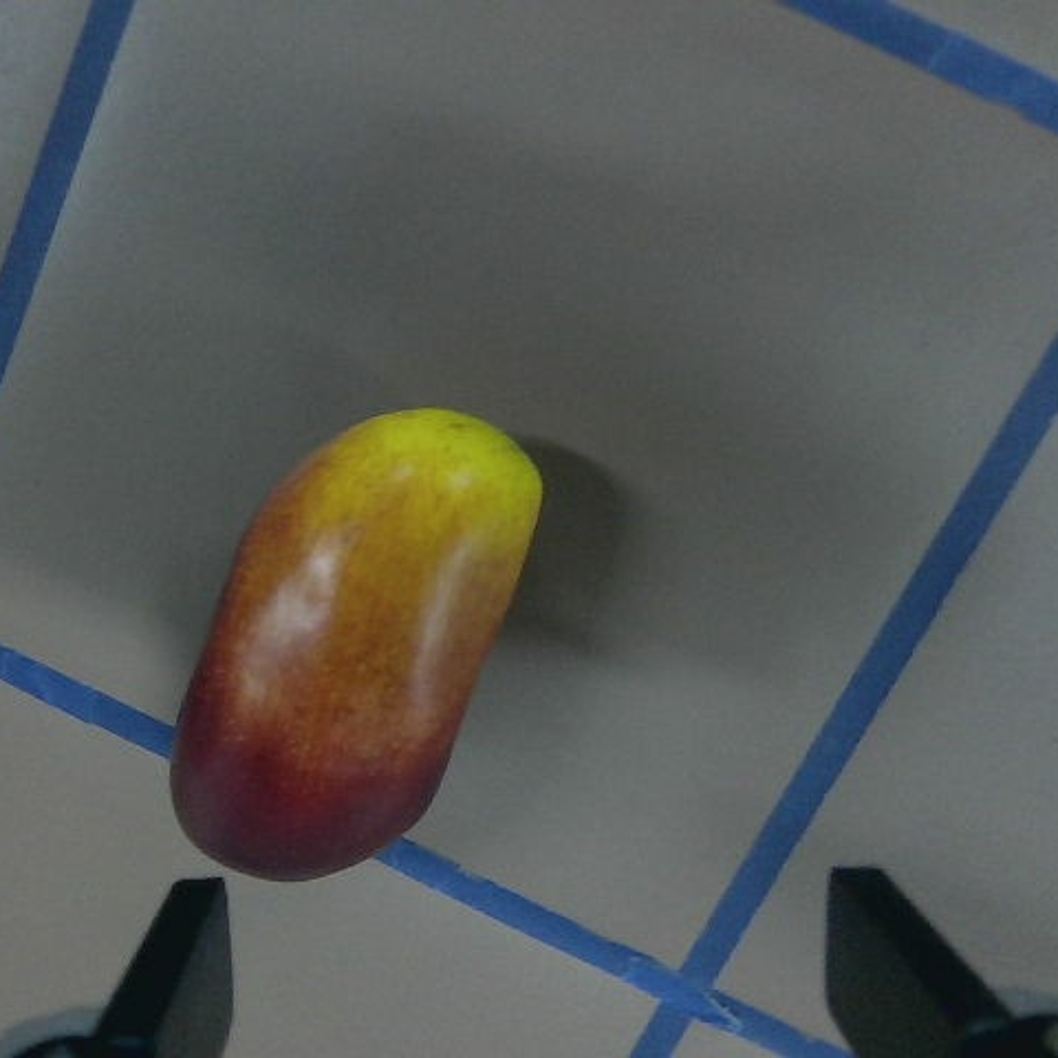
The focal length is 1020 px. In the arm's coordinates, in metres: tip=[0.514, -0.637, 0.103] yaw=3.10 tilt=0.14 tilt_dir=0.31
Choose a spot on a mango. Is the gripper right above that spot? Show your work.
Mango: pixel (375, 571)
Where the gripper would land: (546, 689)
Offset right in the picture: about -0.033 m
Offset up in the picture: about 0.042 m
Picture right, in the arm's axes = (cos(yaw), sin(yaw)) = (cos(3.10), sin(3.10)) = (-0.999, 0.042)
Picture up, in the arm's axes = (-sin(yaw), cos(yaw)) = (-0.042, -0.999)
Move = offset right * picture right + offset up * picture up = -0.033 * (-0.999, 0.042) + 0.042 * (-0.042, -0.999) = (0.031, -0.043) m
Target = tip + move = (0.514, -0.637) + (0.031, -0.043) = (0.545, -0.680) m
Length of the move = sqrt(0.031^2 + (-0.043)^2) = 0.053 m
Lined up (within 0.02 m)? 0.053 >= 0.02, so no
